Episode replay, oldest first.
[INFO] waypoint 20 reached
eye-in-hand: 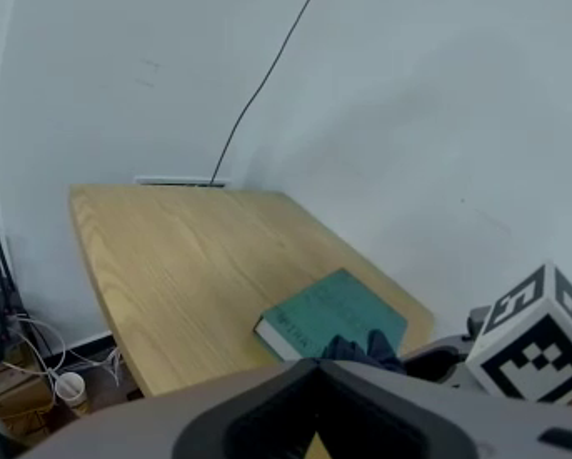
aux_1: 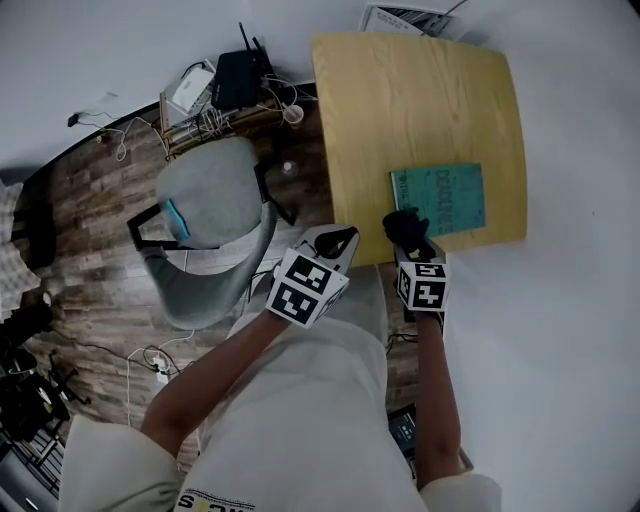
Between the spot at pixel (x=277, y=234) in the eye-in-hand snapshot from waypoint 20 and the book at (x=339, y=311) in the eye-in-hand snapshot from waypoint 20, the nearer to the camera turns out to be the book at (x=339, y=311) in the eye-in-hand snapshot from waypoint 20.
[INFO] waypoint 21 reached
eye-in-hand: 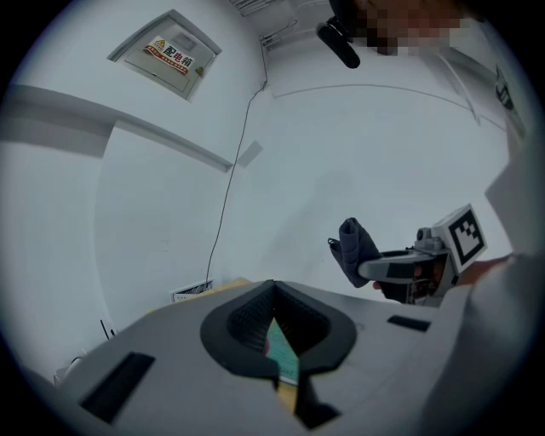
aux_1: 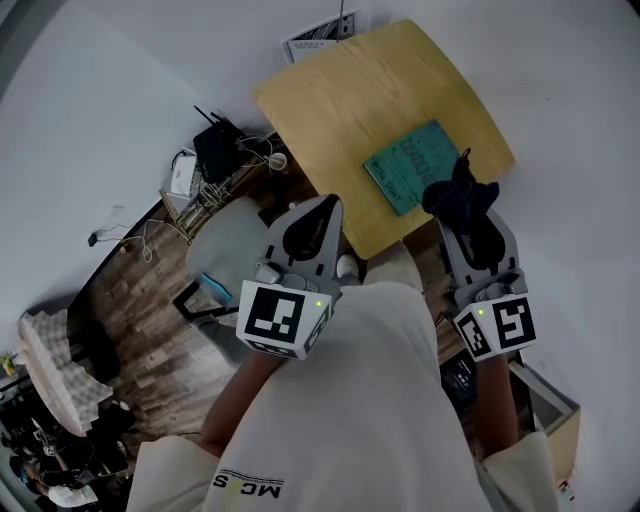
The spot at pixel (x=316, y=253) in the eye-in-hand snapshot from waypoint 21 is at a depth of 0.646 m.
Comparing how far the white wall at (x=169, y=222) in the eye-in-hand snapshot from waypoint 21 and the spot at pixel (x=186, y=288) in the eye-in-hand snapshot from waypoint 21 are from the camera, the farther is the spot at pixel (x=186, y=288) in the eye-in-hand snapshot from waypoint 21.
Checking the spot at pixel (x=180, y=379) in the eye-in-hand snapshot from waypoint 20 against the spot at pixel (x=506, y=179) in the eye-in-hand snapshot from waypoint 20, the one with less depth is the spot at pixel (x=180, y=379) in the eye-in-hand snapshot from waypoint 20.
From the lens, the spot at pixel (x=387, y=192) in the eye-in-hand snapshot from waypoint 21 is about 0.502 m away.
